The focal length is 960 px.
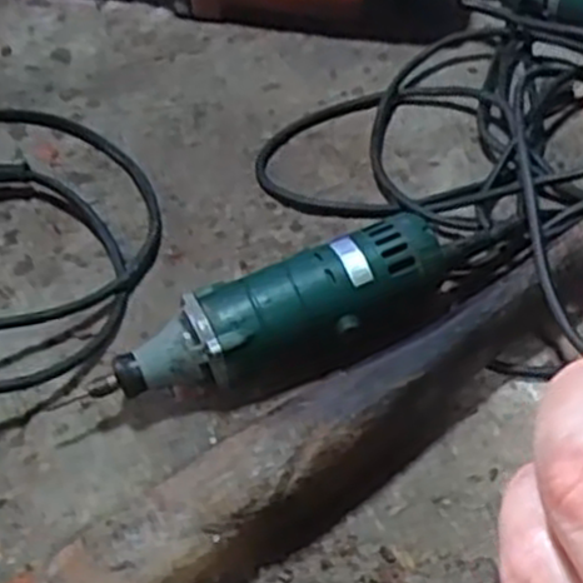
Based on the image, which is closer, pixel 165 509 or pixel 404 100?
pixel 165 509

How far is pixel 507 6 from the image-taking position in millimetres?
736

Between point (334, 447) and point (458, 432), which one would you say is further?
point (458, 432)

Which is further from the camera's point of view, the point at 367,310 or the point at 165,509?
the point at 367,310

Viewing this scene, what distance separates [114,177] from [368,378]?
261 mm

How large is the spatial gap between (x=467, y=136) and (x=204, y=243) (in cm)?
19.6

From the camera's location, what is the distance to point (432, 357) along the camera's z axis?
0.52 metres

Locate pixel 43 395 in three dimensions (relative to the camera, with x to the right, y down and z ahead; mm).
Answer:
(-146, 62, 564)

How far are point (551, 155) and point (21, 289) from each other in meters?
0.36

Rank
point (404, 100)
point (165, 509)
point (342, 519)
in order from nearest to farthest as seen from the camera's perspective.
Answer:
point (165, 509)
point (342, 519)
point (404, 100)

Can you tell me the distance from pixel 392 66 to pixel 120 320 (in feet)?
0.93

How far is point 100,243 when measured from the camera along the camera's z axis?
2.068 ft

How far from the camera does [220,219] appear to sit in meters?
0.64

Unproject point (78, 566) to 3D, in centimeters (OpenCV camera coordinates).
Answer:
(-10.1, 13.0, 44.4)

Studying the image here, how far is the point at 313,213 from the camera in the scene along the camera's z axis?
63.6cm

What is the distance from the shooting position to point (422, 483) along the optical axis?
0.52 m

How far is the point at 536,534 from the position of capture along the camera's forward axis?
5.25 inches

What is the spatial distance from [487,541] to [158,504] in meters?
0.17

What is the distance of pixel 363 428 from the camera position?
48.6 cm

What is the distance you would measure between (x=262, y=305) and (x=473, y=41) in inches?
11.87

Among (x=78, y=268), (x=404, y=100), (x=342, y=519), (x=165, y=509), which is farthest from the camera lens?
(x=404, y=100)

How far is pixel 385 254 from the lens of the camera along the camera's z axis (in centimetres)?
55.0

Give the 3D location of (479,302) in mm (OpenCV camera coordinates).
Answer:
(107, 6, 542)
